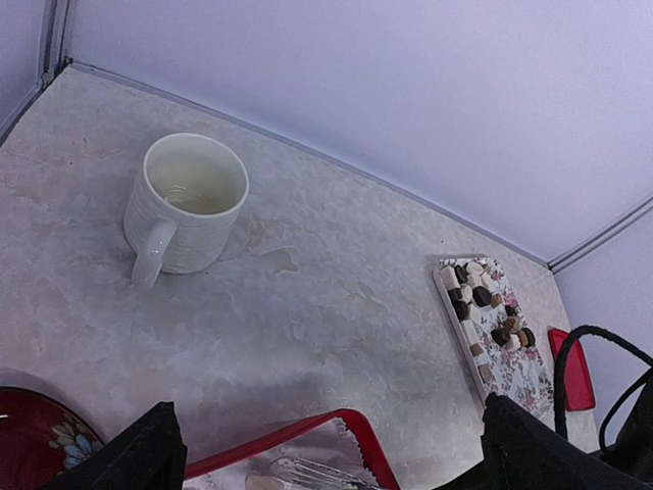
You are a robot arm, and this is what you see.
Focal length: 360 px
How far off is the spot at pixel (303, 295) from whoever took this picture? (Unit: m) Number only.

0.371

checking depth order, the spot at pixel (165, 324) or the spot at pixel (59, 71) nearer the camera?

spot at pixel (165, 324)

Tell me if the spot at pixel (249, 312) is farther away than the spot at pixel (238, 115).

No.

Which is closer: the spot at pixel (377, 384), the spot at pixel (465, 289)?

spot at pixel (377, 384)

